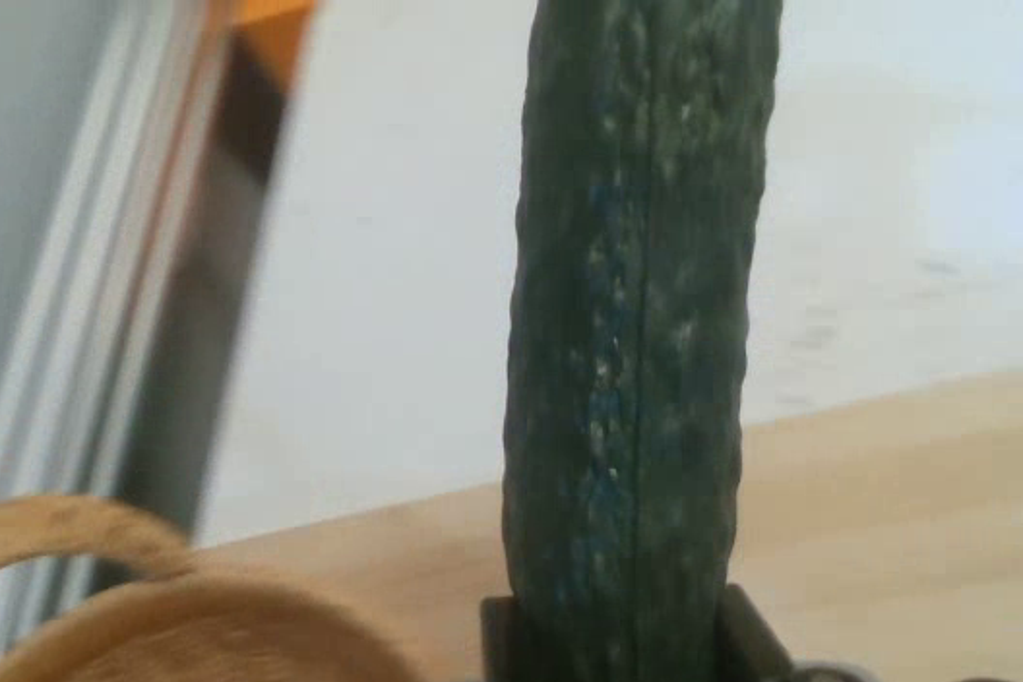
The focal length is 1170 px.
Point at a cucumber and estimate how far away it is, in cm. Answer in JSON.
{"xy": [650, 95], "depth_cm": 15.0}
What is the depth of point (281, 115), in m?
0.615
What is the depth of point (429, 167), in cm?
50.5
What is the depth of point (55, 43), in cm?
68.5
